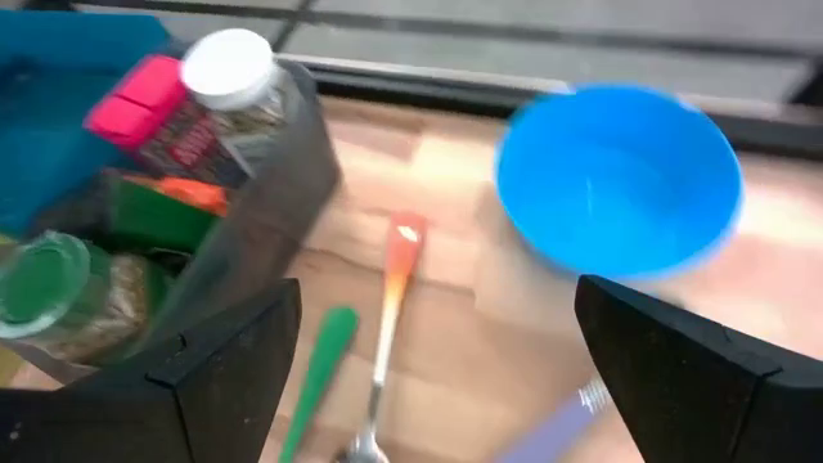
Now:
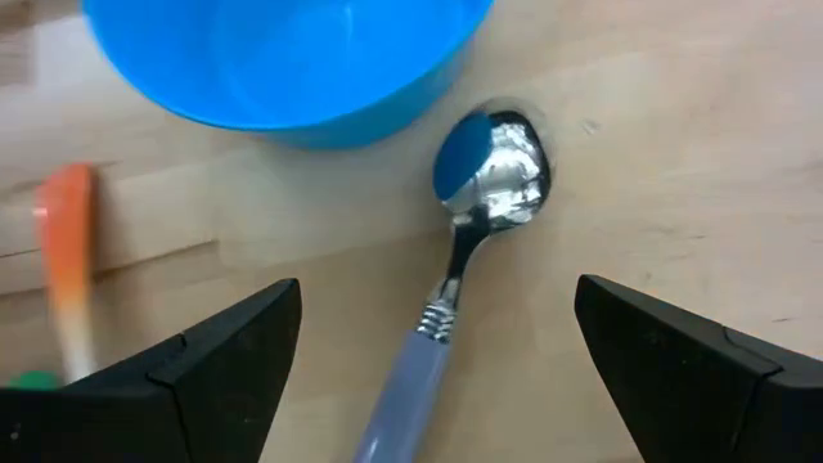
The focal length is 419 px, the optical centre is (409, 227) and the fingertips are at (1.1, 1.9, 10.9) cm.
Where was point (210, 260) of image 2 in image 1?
[469, 301]
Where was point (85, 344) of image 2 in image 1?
[393, 315]
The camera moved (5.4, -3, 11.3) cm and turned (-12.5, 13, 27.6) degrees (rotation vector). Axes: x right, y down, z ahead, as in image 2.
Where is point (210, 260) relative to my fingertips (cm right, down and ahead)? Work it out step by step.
Match in image 1: (469, 301)
Lens distortion: small
With the camera's turn undone = (469, 301) rotated by (12.5, -13, -27.6) degrees = (382, 199)
Disparity in x = 382 - 210 = 172 px
Pixels from centre = 382 - 409 = -27 px
Depth = (focal length * move right - pixels from centre * move ahead) / disparity = (419 * 5.4 - (-27) * 11.3) / 172 = (2262.6 - (-305.1)) / 172 = 2567.7 / 172 = 14.9 cm
Right of the camera = (x - centre x) * depth / focal length = (210 - 409) * 14.9 / 419 = -7.1 cm
Down from the camera = (y - centre y) * depth / focal length = (260 - 227) * 14.9 / 419 = 1.2 cm
From the fingertips = (right, down, depth) - fingertips = (-7.1, 1.2, 14.9) - (1.1, 1.9, 10.9) = (-8.2, -0.7, 4.0) cm
Between the fingers? no
